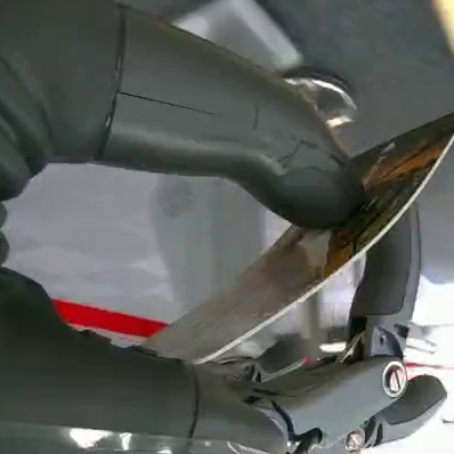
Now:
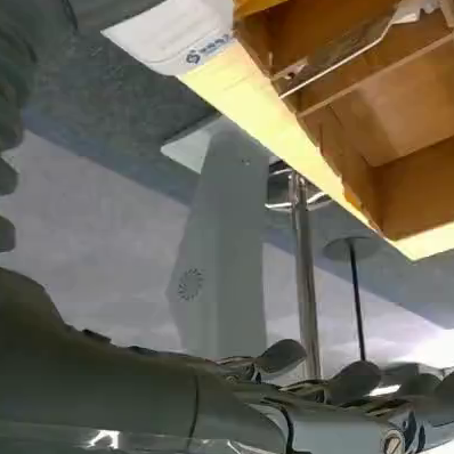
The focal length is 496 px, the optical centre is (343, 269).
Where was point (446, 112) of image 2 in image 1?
out of view
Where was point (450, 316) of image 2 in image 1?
[440, 270]
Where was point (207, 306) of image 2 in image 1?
[197, 225]
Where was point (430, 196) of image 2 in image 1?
out of view
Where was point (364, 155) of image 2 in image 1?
out of view
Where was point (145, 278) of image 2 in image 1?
[121, 203]
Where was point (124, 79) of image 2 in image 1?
out of view
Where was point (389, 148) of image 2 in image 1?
out of view
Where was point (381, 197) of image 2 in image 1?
out of view
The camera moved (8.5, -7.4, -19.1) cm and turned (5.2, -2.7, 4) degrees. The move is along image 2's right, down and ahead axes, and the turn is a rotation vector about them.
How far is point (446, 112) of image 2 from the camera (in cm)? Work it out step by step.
Match in image 1: out of view, so can't triangulate
Depth by eye: about 32.3 cm
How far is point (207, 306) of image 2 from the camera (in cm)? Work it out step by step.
Match in image 1: (197, 225)
Lens distortion: small
Without the rotation = (197, 225) rotated by (-5.2, 2.7, -4) degrees = (221, 280)
Shift in y = 280 - 306 = -26 px
Pixels from centre = 280 - 269 = 11 px
Depth = (focal length * move down - pixels from centre * move ahead) / shift = (496 * (-7.4) - 11 * (-19.1)) / (-26) = (-3670.4 - (-210.1)) / (-26) = -3460.3 / (-26) = 133.1 cm
